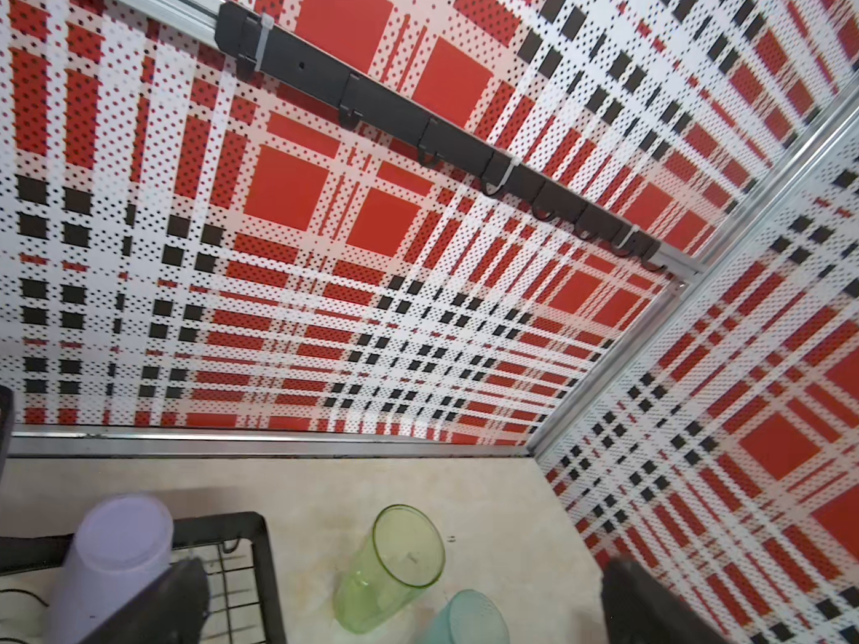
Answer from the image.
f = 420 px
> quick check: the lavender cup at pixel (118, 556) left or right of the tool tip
Should be left.
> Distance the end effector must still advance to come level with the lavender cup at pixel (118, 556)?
About 135 millimeters, forward only.
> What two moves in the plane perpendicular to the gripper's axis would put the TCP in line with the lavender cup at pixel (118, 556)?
You'd move 199 millimeters left and 166 millimeters down.
